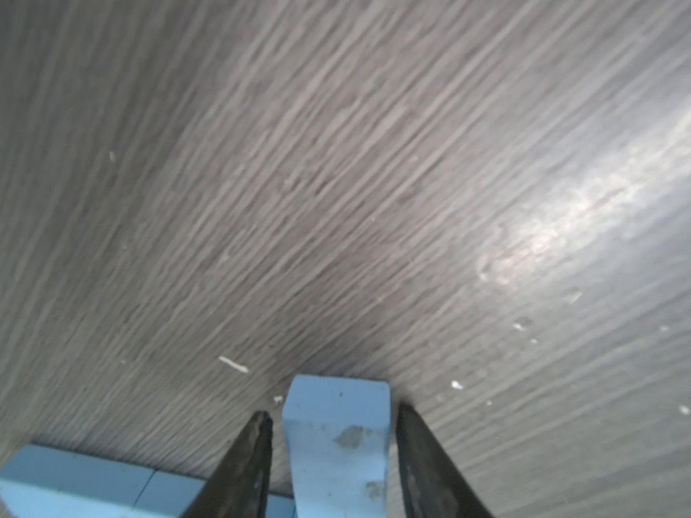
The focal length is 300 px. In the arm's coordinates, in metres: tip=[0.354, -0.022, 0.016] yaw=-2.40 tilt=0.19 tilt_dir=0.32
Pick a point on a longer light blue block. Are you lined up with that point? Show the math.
Longer light blue block: pixel (89, 497)
Spot straight below the gripper: (329, 430)
Offset right in the image ~ -0.090 m
Offset up in the image ~ -0.037 m
Image right, in the arm's axes = (cos(yaw), sin(yaw)) = (cos(-2.40), sin(-2.40)) = (-0.737, -0.675)
Image up, in the arm's axes = (-sin(yaw), cos(yaw)) = (0.675, -0.737)
Move = offset right * image right + offset up * image up = -0.090 * (-0.737, -0.675) + (-0.037) * (0.675, -0.737) = (0.041, 0.088) m
Goal = tip + move = (0.354, -0.022) + (0.041, 0.088) = (0.395, 0.066) m
Distance to move = sqrt(0.041**2 + 0.088**2) = 0.097 m
Lined up (within 0.02 m)? 0.097 >= 0.02, so no
